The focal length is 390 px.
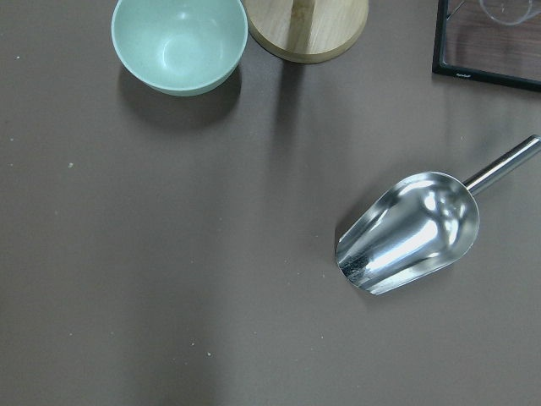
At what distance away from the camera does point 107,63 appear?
437mm

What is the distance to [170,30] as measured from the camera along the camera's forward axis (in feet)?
1.41

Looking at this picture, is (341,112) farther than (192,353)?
Yes

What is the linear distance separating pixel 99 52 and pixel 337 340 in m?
0.41

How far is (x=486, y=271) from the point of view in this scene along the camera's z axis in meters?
0.43

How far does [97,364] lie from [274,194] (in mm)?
250

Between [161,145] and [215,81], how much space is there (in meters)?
0.10

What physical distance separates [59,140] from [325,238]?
12.05 inches

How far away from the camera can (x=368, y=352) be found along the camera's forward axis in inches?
16.12

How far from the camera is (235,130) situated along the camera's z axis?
0.43 m

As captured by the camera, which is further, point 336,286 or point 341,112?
point 341,112

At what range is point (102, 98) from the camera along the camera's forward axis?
43.1 cm

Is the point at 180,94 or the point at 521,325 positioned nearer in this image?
the point at 180,94

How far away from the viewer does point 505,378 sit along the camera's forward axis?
41.4 centimetres

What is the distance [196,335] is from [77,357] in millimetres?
120

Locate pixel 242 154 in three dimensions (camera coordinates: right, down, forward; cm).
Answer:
(-3.2, -5.2, 43.1)

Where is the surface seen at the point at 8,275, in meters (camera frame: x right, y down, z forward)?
(-0.269, 0.075, 0.398)

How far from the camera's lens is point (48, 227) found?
0.41m

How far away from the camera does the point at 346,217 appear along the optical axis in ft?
1.41

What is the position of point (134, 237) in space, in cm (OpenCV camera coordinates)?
(-14.4, 3.7, 41.1)

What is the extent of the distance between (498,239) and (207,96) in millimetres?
362
